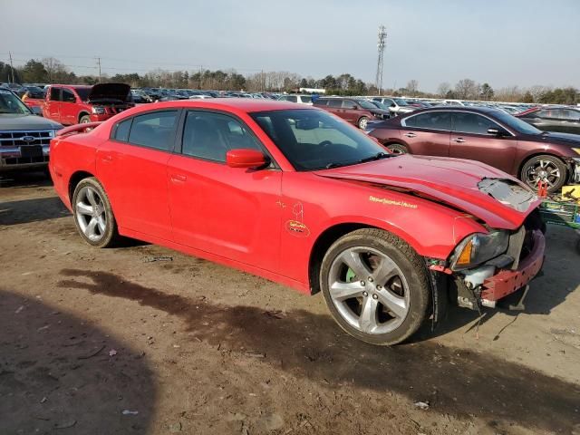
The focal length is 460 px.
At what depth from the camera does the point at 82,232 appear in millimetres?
5301

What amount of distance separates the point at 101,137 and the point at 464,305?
399 cm

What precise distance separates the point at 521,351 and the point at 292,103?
2.93m

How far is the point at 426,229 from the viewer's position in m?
2.92

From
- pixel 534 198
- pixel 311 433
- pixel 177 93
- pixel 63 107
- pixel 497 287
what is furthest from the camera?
pixel 177 93

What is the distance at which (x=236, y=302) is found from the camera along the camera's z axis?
394 centimetres

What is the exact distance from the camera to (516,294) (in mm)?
3318

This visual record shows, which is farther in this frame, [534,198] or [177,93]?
[177,93]

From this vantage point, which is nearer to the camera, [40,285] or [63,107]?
[40,285]

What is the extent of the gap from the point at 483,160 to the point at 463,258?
6483 mm

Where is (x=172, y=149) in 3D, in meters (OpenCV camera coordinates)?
(-1.08, -0.62, 4.27)

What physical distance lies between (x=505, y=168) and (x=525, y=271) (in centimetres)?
588

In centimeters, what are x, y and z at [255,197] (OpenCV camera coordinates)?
(-27, -16, 363)

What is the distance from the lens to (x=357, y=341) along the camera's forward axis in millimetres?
3346

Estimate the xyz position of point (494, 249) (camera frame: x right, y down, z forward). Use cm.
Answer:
(136, 21, 310)

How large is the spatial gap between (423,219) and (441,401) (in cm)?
108

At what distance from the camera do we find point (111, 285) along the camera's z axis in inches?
167

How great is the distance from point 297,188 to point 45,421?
213 centimetres

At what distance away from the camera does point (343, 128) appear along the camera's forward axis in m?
4.58

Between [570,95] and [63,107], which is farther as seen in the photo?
[570,95]

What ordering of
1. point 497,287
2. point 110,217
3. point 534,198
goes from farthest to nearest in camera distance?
point 110,217 → point 534,198 → point 497,287

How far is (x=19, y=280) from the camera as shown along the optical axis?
4.31 m

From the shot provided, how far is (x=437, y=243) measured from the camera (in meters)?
2.88
